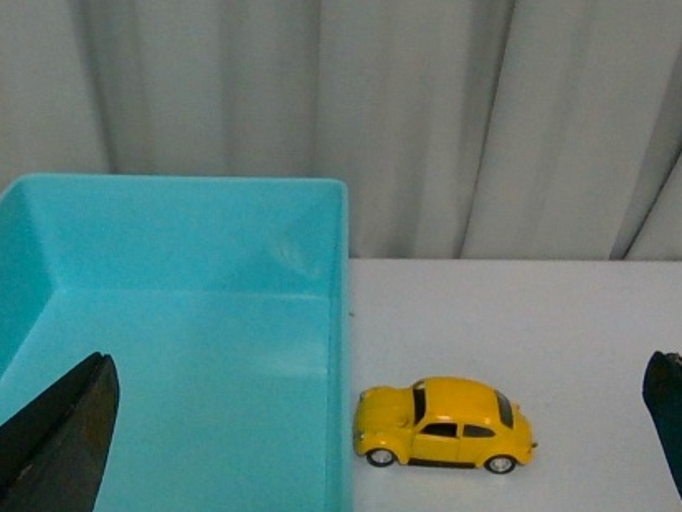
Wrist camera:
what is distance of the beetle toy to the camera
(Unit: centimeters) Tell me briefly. The beetle toy appears at a camera distance of 38.8 centimetres.
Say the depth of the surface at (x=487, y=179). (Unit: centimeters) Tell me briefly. The range from the camera to the surface at (x=487, y=179) is 53.0 centimetres.
